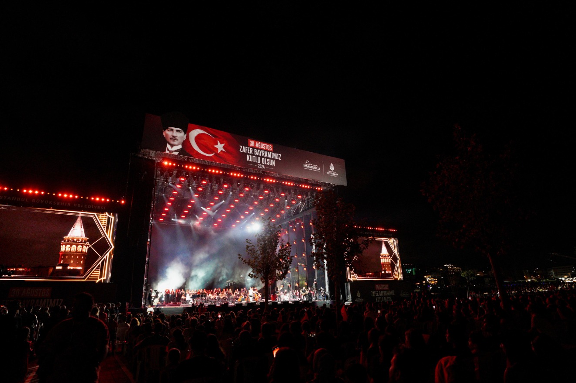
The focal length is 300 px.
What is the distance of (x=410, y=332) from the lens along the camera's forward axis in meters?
3.56

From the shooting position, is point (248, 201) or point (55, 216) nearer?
point (55, 216)

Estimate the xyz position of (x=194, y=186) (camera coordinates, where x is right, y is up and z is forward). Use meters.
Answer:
(-7.16, 0.42, 23.24)

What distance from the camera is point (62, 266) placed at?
17.0m

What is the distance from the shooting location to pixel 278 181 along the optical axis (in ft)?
77.8

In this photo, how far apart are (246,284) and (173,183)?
14.5 meters

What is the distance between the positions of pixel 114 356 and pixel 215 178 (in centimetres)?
1342

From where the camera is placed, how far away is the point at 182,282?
2940 cm

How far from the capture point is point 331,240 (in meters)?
13.7

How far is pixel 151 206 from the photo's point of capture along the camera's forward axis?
19156mm

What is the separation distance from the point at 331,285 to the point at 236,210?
35.7 ft

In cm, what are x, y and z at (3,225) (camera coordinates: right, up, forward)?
(-1562, -187, 1632)

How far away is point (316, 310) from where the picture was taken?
1069cm

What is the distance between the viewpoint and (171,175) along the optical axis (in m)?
21.1

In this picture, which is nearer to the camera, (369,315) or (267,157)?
(369,315)

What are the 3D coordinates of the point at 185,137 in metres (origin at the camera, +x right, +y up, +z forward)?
(-6.70, 3.54, 19.60)

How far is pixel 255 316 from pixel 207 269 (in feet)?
70.6

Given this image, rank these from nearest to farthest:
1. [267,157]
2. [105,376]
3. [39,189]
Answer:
1. [105,376]
2. [39,189]
3. [267,157]

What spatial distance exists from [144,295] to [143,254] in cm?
269

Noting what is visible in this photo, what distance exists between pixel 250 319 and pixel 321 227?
305 inches

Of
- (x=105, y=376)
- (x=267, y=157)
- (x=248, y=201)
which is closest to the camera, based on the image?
(x=105, y=376)

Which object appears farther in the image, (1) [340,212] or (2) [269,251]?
(2) [269,251]

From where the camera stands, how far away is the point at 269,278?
19.4 metres
